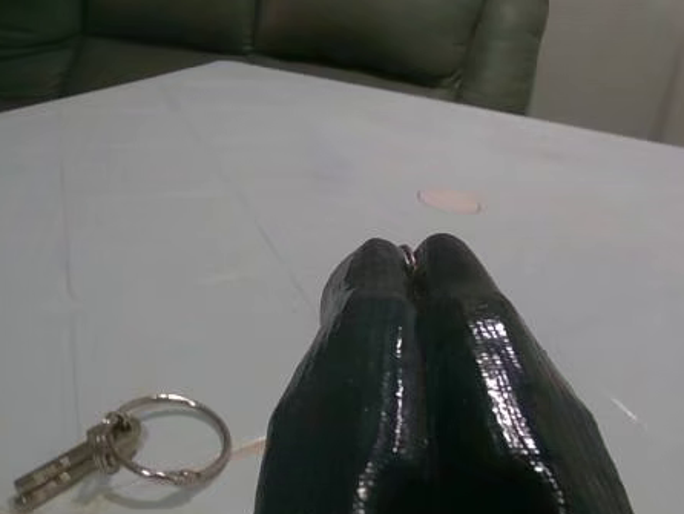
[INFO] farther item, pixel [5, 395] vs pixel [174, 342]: pixel [174, 342]
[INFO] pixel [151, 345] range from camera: 254 millimetres
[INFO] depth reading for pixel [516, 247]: 398 millimetres
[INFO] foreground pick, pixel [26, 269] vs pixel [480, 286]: pixel [480, 286]
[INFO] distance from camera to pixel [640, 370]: 288 millimetres
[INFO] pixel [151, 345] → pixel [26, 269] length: 88 millimetres
